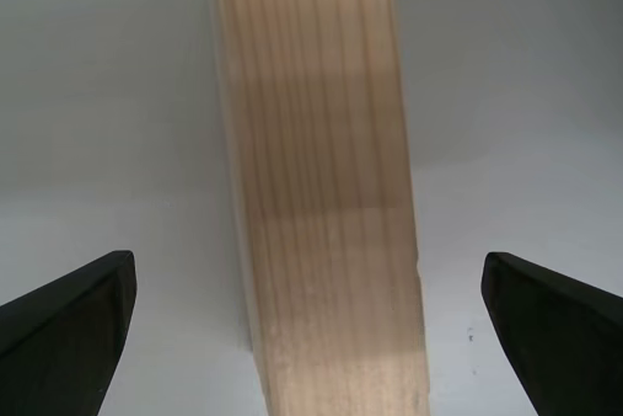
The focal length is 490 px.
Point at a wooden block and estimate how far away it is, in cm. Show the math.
Position in the image: (309, 56)
Edge pixels: (237, 183), (408, 166)
Span in the image = sqrt((408 - 237)^2 + (183 - 166)^2) = 172 px
Actual span ≈ 3.6 cm
Depth = focal length * actual span / span in the image = 490 * 3.6 / 172 = 10.3 cm
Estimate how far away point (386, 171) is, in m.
0.101
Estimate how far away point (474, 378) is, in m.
0.178
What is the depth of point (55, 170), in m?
0.159
